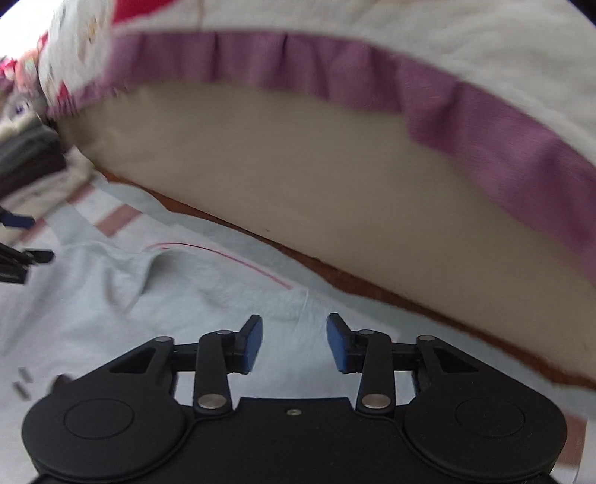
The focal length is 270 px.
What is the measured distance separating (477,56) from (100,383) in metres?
0.193

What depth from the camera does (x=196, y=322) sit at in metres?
0.232

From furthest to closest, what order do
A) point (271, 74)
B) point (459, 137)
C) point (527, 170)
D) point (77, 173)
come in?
1. point (77, 173)
2. point (271, 74)
3. point (459, 137)
4. point (527, 170)

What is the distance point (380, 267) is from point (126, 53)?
285mm

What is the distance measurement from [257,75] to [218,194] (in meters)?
0.158

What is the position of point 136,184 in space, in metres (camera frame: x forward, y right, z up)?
(0.424, -0.276, 0.133)

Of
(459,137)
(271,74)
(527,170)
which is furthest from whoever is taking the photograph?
(271,74)

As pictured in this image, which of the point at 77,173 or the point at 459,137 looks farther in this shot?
the point at 77,173

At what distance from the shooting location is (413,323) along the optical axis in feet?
0.738

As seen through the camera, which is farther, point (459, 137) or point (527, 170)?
point (459, 137)

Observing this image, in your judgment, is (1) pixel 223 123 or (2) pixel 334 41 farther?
(1) pixel 223 123

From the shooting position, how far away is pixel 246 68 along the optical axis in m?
0.167

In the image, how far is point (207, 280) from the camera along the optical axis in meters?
0.266

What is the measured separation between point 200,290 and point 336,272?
0.130 metres

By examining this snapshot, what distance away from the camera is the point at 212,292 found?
0.255m

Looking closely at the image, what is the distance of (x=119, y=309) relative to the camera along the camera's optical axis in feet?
0.795

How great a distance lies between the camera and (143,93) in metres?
0.267

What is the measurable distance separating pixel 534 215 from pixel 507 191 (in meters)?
0.019

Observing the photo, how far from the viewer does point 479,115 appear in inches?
3.99

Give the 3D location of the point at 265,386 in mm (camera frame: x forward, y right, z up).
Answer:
(191, -21, -93)

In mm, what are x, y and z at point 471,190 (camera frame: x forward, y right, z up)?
(144, 108, 43)

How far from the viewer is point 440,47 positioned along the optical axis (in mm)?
97

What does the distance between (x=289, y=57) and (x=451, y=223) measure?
6.08 inches
